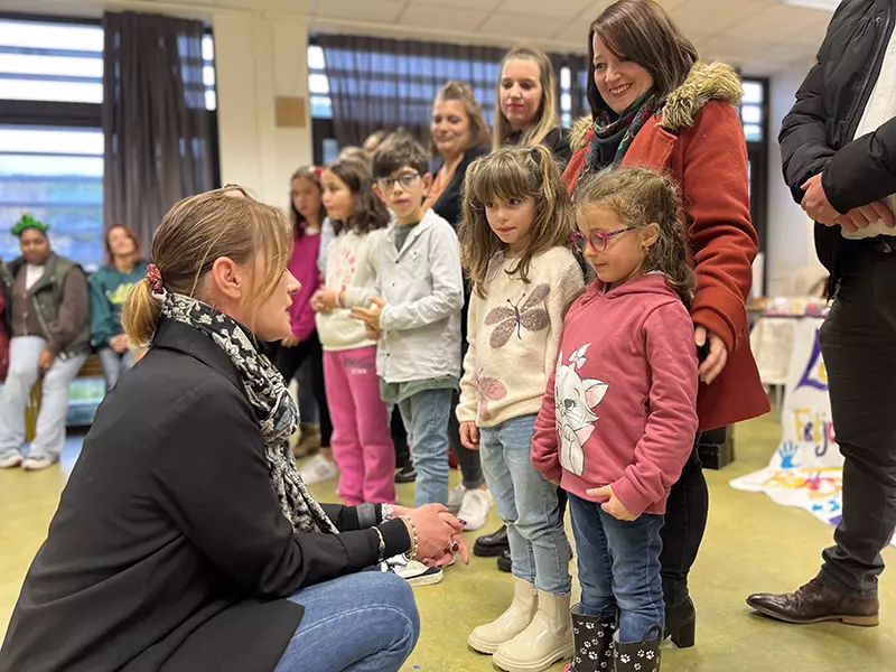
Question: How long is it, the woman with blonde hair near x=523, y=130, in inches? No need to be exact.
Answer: 54 in.

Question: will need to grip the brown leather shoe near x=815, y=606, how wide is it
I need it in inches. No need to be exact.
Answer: 4 in.

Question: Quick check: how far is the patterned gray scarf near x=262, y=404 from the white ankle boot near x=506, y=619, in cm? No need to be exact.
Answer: 85 cm.

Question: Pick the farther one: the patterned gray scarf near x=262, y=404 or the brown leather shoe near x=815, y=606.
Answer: The brown leather shoe.

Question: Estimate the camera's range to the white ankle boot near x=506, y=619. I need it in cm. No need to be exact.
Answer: 222 cm.

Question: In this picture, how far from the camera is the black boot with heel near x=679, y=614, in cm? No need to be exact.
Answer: 213 cm.

